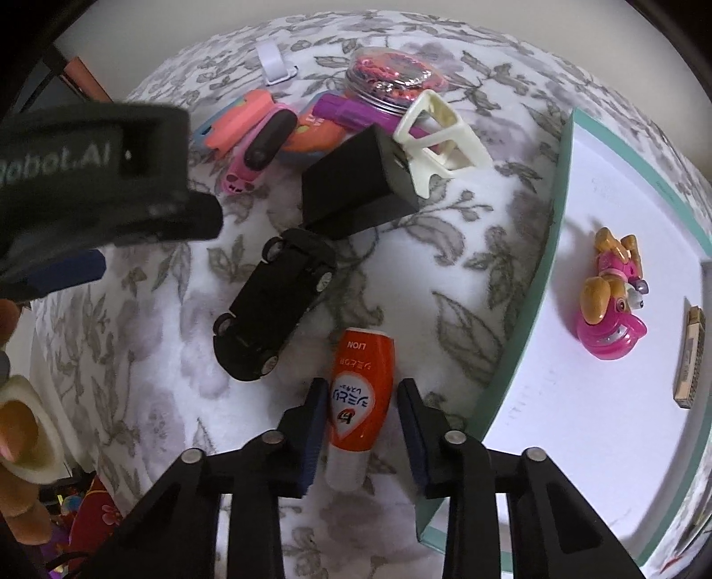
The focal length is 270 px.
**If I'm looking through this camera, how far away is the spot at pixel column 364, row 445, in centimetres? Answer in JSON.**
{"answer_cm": 11.0}

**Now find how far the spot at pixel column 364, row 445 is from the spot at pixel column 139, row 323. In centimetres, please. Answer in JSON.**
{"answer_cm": 17.6}

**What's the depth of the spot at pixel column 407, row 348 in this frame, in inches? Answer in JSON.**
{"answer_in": 5.1}

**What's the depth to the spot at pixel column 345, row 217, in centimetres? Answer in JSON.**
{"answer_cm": 11.8}

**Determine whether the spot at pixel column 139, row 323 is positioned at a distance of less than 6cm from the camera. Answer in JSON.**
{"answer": false}

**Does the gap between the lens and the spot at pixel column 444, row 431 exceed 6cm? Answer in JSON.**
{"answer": true}

